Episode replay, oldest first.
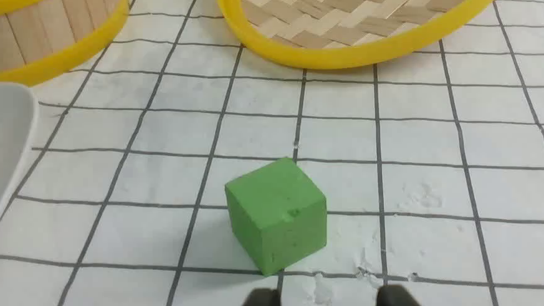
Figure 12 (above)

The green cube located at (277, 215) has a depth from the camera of 8.9 inches.
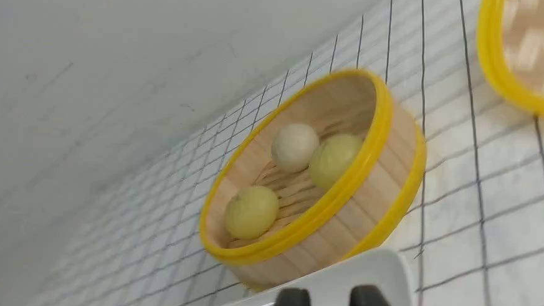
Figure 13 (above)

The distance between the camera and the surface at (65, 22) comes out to 31.1 inches.
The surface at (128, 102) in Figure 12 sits 13.5 inches from the camera.
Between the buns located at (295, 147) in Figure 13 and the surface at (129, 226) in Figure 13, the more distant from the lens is the surface at (129, 226) in Figure 13.
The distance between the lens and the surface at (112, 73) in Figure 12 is 14.5 inches.
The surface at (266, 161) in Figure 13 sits 22.2 inches from the camera.
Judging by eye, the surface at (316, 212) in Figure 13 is 15.6 inches from the camera.
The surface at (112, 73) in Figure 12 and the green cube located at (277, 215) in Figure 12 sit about 7.5 inches from each other.
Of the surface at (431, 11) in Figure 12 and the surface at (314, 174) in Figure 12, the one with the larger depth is the surface at (431, 11) in Figure 12.
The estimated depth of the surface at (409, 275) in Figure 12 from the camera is 9.4 inches.
